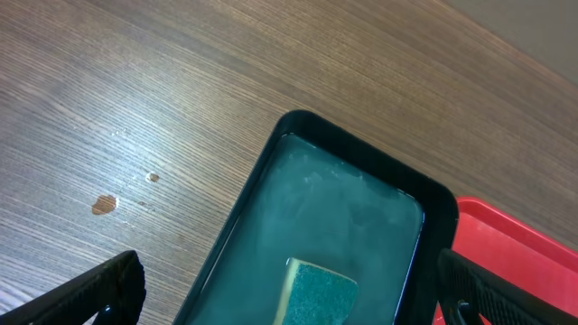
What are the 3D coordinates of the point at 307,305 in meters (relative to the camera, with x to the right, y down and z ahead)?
(0.014, 0.110, 0.226)

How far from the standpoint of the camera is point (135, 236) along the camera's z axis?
0.24 metres

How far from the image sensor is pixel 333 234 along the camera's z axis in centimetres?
27.3

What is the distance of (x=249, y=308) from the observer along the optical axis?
24.1 cm

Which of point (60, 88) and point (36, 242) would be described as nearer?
point (36, 242)

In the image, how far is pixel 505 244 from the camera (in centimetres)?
31.4

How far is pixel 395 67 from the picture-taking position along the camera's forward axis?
0.34 m

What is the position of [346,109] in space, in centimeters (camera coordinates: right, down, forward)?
(6.1, -5.7, 31.5)

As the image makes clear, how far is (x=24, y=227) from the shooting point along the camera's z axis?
0.22 m

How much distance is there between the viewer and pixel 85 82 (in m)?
0.26

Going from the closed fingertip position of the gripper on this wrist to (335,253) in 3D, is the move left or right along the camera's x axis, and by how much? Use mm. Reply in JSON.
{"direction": "right", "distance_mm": 43}

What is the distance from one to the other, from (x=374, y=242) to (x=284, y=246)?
88 millimetres

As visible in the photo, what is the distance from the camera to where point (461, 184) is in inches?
12.78

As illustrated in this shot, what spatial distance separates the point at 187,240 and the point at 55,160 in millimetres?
125

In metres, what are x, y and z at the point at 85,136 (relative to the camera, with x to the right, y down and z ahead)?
(-0.173, -0.022, 0.246)

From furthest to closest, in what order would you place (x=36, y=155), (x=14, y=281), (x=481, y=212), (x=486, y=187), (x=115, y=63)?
1. (x=486, y=187)
2. (x=481, y=212)
3. (x=115, y=63)
4. (x=36, y=155)
5. (x=14, y=281)

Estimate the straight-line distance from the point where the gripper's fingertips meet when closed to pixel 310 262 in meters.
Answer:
0.18

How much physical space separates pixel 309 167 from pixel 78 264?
205 millimetres

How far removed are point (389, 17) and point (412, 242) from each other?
0.890 feet

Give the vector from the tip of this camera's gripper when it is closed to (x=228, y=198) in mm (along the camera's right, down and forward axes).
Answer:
(-54, -2, 166)

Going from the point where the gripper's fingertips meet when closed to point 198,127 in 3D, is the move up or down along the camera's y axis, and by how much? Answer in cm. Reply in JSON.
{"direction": "up", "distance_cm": 6.6}

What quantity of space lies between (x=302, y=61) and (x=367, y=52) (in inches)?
3.23

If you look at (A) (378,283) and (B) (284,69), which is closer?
(A) (378,283)

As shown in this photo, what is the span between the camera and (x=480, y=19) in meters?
0.40

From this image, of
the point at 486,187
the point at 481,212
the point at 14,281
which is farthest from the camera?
the point at 486,187

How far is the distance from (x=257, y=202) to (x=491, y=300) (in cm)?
21.0
